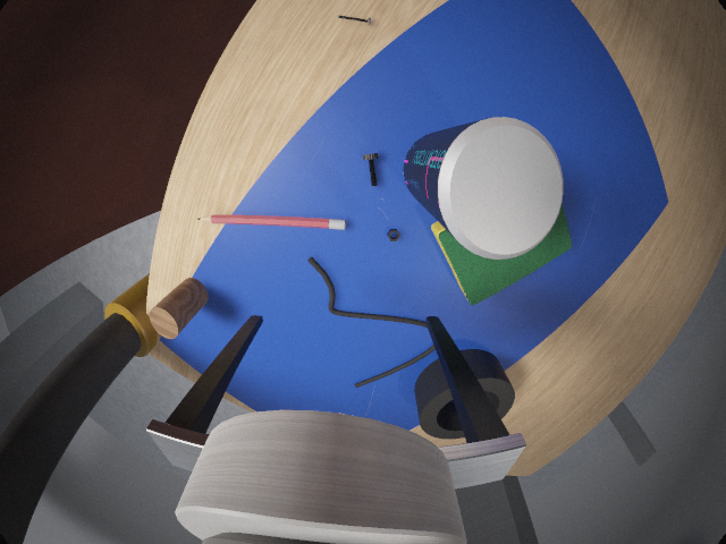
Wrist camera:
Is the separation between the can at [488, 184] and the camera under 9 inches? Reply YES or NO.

YES

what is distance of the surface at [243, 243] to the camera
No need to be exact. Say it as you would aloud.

ten inches

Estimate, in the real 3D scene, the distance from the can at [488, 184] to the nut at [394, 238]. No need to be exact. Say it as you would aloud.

five inches

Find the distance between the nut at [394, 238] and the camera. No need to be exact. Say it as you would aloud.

nine inches

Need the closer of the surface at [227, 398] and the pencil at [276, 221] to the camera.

the pencil at [276, 221]

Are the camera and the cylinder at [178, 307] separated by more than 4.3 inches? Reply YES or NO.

YES

